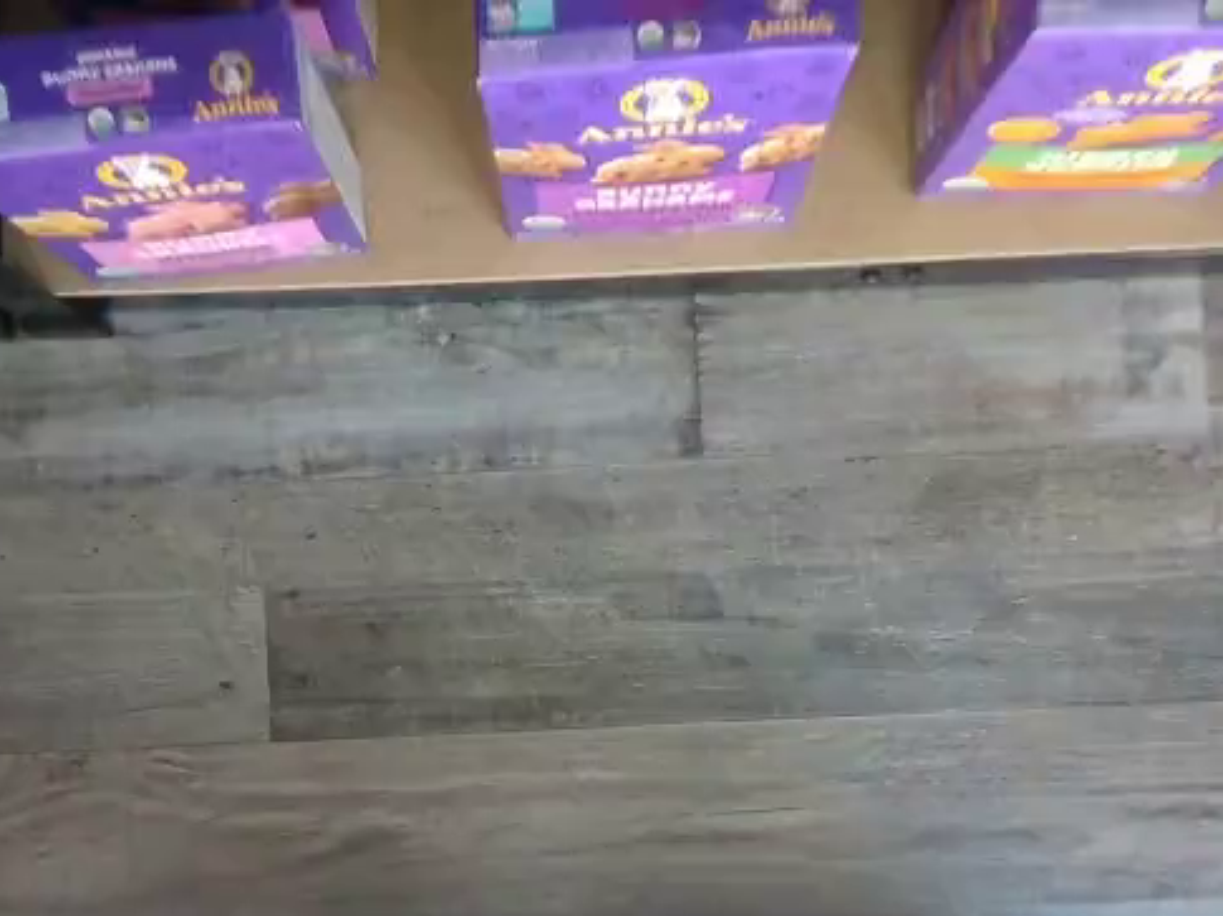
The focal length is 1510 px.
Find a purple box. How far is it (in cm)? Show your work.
Position in the image: (641, 114)
Opposite edges: (490, 118), (830, 118)
Size in the image = 830 - 490 = 340 px
Actual size ≈ 13.7 cm
Distance from the camera = focal length · actual size / size in the image = 1510 · 13.7 / 340 = 60.8 cm
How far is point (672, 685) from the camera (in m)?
0.809
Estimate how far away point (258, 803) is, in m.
0.822
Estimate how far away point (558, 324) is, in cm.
82.4
